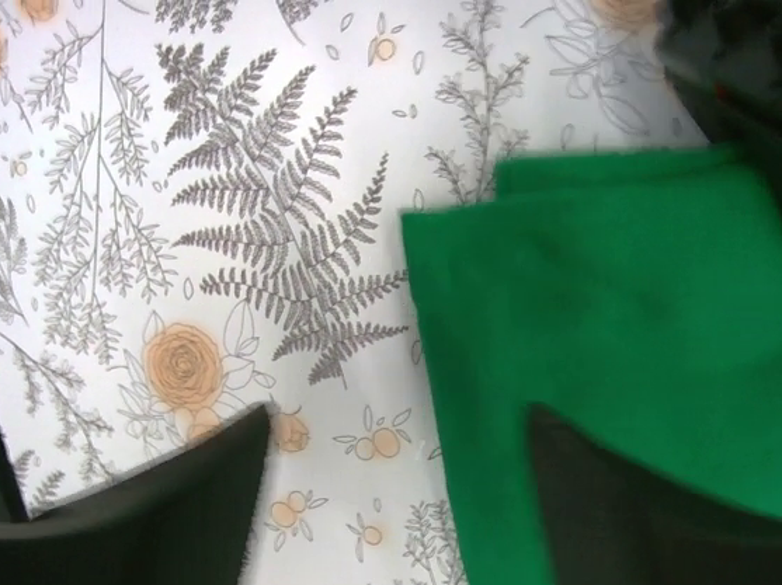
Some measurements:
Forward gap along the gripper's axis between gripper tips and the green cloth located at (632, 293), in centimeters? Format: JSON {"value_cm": 5.5}
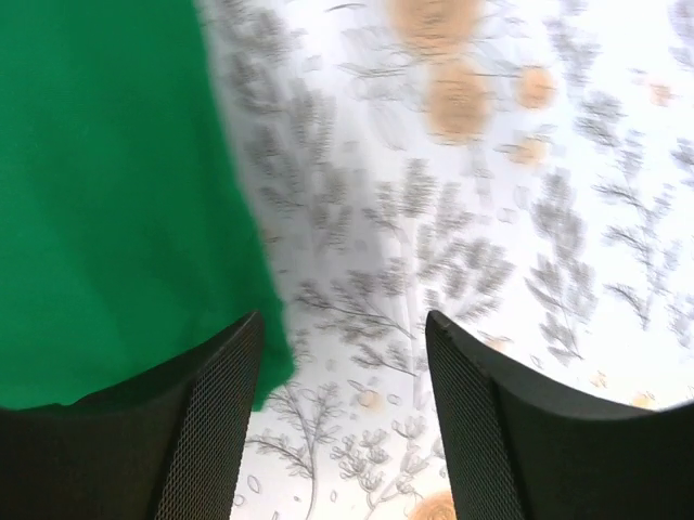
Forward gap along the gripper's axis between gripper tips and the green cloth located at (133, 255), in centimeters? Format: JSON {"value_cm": 2.1}
